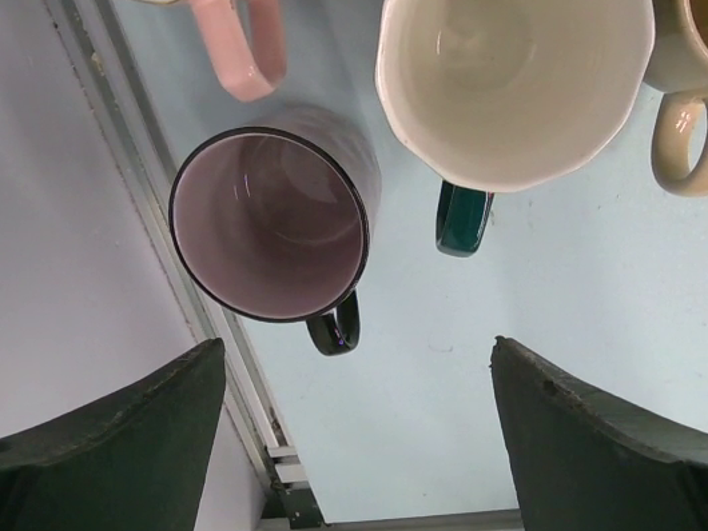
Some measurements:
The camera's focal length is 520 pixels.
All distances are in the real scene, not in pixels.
### how far between the spot at pixel 524,204 and the spot at pixel 548,431
Tell me briefly.
My estimate is 210 mm.

### What is the distance between the camera and the spot at pixel 310,395? Tell me briefly.
The depth is 370 mm.

### So how far away from us is the spot at pixel 330,175 in this picture? Tell me briefly.
I'd estimate 298 mm.

### Who's farther from the camera here, the spot at pixel 505,522 or the spot at pixel 237,190? Tell me briefly.
The farther one is the spot at pixel 505,522.

### is the spot at pixel 548,431 more distant from the lens than the spot at pixel 543,142
No

### How far does the camera sit from the spot at pixel 524,204? Tell me briefly.
About 291 mm.

